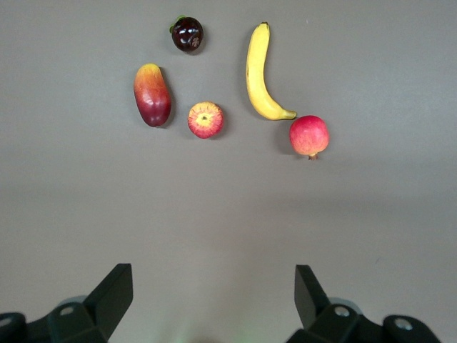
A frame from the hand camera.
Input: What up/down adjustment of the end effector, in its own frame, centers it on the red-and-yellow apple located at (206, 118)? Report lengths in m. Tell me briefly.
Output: It's 0.135 meters up.
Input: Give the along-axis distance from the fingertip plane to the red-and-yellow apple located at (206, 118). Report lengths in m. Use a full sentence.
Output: The along-axis distance from the fingertips to the red-and-yellow apple located at (206, 118) works out to 0.374 meters.
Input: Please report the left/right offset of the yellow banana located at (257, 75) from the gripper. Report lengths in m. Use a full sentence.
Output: Relative to the jaws, the side-to-side position of the yellow banana located at (257, 75) is 0.061 meters right.
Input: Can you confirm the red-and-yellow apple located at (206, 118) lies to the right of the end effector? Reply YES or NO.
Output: NO
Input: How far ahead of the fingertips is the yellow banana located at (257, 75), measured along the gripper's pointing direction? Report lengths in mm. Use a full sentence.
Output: The along-axis distance from the fingertips to the yellow banana located at (257, 75) works out to 387 millimeters.
